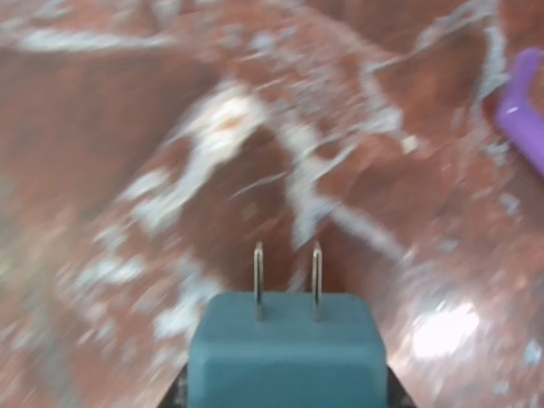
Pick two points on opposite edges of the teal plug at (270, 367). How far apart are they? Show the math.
Physical size ≈ 3.9 cm
Edge pixels: (188, 367), (386, 367)
Apparent size = 386 - 188 = 198 px
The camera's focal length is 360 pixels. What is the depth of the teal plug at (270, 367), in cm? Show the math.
Depth = focal length × physical size / apparent size = 360 × 3.9 / 198 = 7.1 cm
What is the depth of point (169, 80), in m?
0.111
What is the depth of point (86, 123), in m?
0.114
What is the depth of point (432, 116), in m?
0.105
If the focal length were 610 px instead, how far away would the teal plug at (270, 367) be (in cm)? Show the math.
Depth = focal length × physical size / apparent size = 610 × 3.9 / 198 = 12.0 cm
